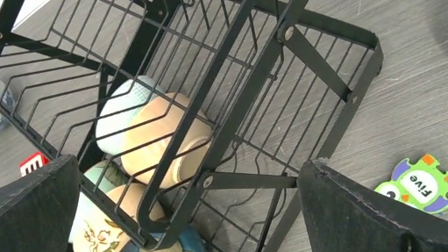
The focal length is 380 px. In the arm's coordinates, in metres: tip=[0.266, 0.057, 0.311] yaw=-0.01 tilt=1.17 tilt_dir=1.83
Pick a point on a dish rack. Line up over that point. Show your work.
Dish rack: at (177, 10)
Where the gripper would land: (343, 190)
Error right in the image ≈ -0.208 m
Error up in the image ≈ 0.261 m
Image right, in the arm's axes = (cos(yaw), sin(yaw)) = (cos(-0.01), sin(-0.01)) = (1.000, -0.010)
Image up, in the arm's axes = (-sin(yaw), cos(yaw)) = (0.010, 1.000)
Move = error right · image right + error up · image up = -0.208 · (1.000, -0.010) + 0.261 · (0.010, 1.000) = (-0.205, 0.263) m
Goal = tip + move = (0.266, 0.057) + (-0.205, 0.263) = (0.061, 0.320) m
Length of the move = √((-0.205)² + 0.263²) = 0.333 m
Lined up to begin with (within 0.02 m)? 0.333 ≥ 0.02, so no
